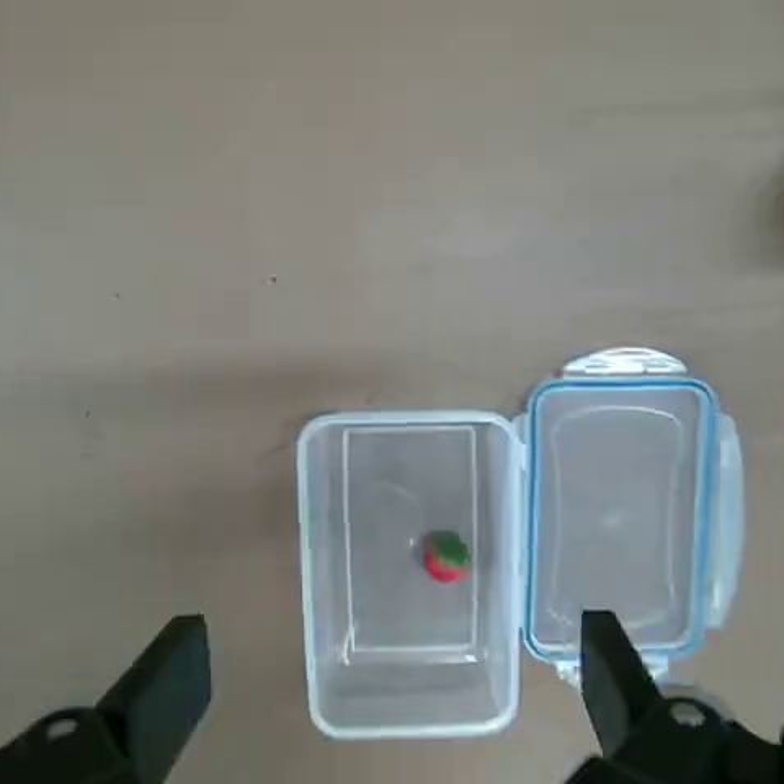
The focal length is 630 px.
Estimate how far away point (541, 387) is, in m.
0.42
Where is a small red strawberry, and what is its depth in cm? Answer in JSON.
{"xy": [445, 554], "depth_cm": 43.0}
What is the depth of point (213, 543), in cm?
43.8
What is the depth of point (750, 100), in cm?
41.1
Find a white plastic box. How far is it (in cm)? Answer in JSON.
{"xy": [598, 502], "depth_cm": 44.2}
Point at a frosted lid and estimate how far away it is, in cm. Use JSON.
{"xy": [623, 448], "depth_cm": 43.7}
